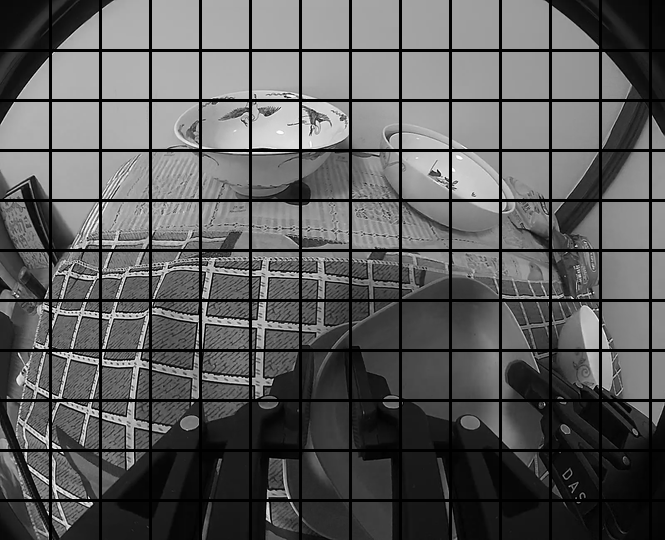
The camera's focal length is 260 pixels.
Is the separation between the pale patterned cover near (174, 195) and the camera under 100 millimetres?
No

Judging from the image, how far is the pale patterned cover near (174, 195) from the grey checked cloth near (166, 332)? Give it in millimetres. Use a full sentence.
The distance from the pale patterned cover near (174, 195) to the grey checked cloth near (166, 332) is 170 millimetres.

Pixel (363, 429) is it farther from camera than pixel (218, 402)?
No

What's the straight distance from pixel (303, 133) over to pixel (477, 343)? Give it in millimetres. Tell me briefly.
The distance of pixel (303, 133) from pixel (477, 343) is about 295 millimetres.

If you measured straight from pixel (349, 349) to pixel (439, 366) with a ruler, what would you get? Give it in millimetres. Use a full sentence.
A string stretched from pixel (349, 349) to pixel (439, 366) would measure 65 millimetres.

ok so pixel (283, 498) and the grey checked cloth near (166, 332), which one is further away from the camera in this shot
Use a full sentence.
Ranking pixel (283, 498) and the grey checked cloth near (166, 332) by depth, the farther comes out as the grey checked cloth near (166, 332).

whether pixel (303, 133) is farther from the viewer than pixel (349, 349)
Yes

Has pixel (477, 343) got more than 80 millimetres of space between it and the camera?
Yes

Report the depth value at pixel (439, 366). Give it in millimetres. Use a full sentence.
The estimated depth of pixel (439, 366) from the camera is 140 millimetres.

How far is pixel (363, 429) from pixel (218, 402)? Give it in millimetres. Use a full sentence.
The actual distance between pixel (363, 429) and pixel (218, 402) is close to 112 millimetres.

